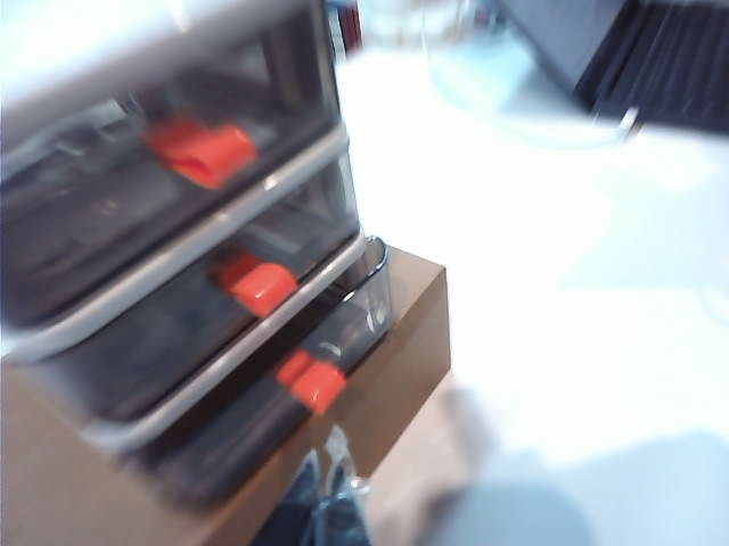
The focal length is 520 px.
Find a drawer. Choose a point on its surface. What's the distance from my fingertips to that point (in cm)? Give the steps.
Where the fingertips would meet: pixel (323, 481), depth ≈ 9.5 cm
Drawer: pixel (206, 455), depth ≈ 19.1 cm
Forward = object depth − fingertip depth = 19.1 − 9.5 = 9.6 cm
Right of the fingertips ≈ -5.2 cm
Down from the fingertips ≈ 2.9 cm
Distance = √(forward² + right² + down²) = √(9.6² + (-5.2)² + 2.9²) = 11.3 cm
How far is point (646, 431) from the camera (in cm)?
29.4
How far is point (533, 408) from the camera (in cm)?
31.3
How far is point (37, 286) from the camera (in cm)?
12.5
